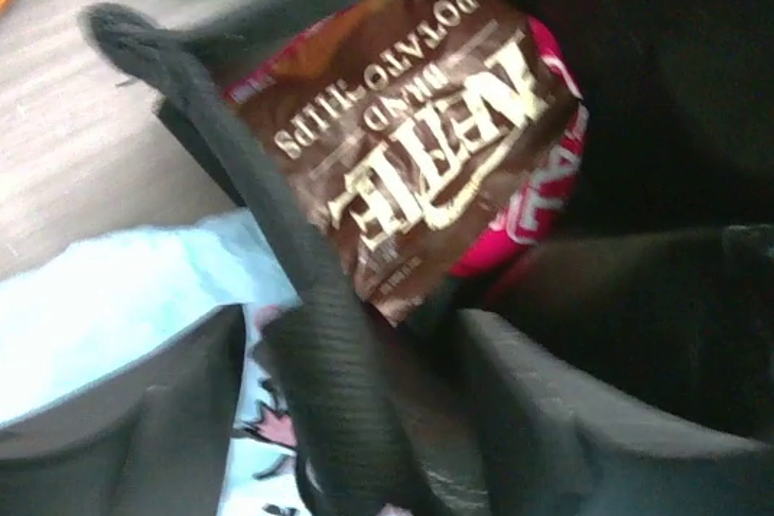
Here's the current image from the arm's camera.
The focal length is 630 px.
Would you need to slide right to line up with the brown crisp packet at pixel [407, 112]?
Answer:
Yes.
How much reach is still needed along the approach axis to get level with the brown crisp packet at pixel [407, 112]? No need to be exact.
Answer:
Around 7 inches forward.
